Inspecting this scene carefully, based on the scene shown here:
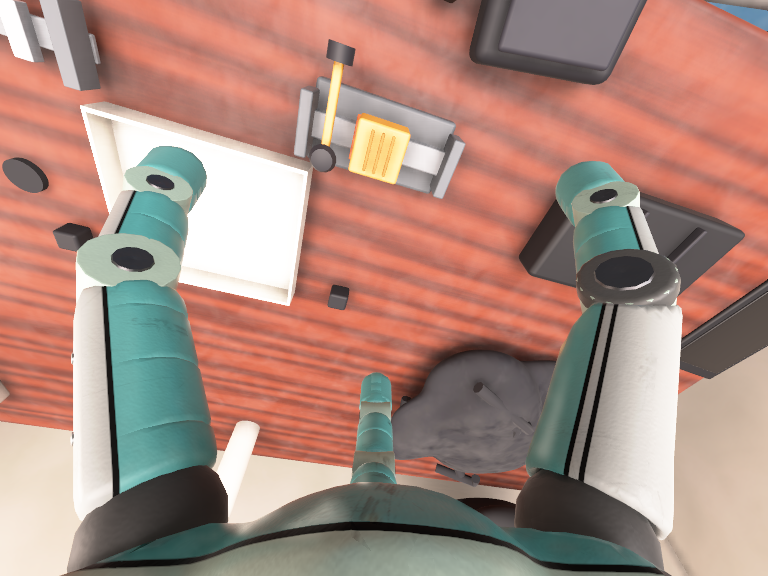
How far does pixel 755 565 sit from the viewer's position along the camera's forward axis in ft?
3.43

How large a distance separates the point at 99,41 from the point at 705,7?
1.867 feet

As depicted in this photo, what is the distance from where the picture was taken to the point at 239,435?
0.69 metres

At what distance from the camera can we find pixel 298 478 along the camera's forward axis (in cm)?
108.0

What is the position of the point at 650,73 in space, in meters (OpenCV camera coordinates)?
(0.269, -0.216, 0.306)

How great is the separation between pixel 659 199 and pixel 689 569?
1.73 metres

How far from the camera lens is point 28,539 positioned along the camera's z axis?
2.616ft

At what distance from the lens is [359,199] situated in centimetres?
38.7

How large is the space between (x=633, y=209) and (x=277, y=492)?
126.5 cm

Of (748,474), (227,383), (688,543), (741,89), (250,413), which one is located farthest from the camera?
(688,543)

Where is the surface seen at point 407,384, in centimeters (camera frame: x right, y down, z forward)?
(4.8, 19.9, 62.4)

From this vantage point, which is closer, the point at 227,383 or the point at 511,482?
the point at 227,383

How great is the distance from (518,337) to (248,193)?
484 millimetres

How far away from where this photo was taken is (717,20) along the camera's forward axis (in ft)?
0.92

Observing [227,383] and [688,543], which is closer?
[227,383]

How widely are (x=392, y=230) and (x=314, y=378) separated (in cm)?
36.3

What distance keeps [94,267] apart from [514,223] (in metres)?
0.42

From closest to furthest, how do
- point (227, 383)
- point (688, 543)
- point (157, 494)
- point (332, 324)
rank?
point (157, 494) < point (332, 324) < point (227, 383) < point (688, 543)

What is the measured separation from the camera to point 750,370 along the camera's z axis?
3.837 feet

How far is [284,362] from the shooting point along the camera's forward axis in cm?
58.4

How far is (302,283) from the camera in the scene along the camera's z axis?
0.47m

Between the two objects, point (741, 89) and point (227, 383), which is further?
point (227, 383)

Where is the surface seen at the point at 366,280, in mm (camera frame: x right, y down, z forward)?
(-27, -11, 464)
